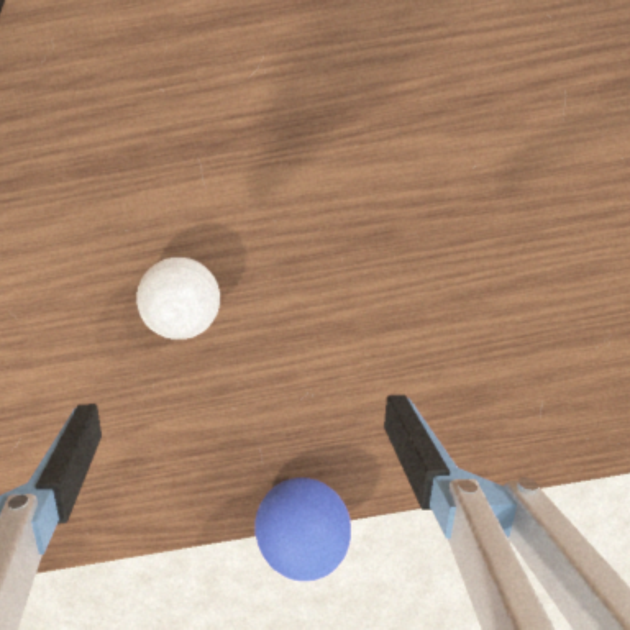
Query: my fingertips and the ball @ <302, 529>: how far apart?
[a] 0.034 meters
[b] 0.054 meters
[c] 0.138 meters
[d] 0.086 meters
Result: [c]
Query: my fingertips and the ball @ <178, 297>: how far apart?
[a] 0.144 meters
[b] 0.267 meters
[c] 0.078 meters
Result: [c]
Query: my fingertips and point <335, 269>: how far apart?
[a] 0.203 meters
[b] 0.122 meters
[c] 0.336 meters
[d] 0.558 meters
Result: [b]
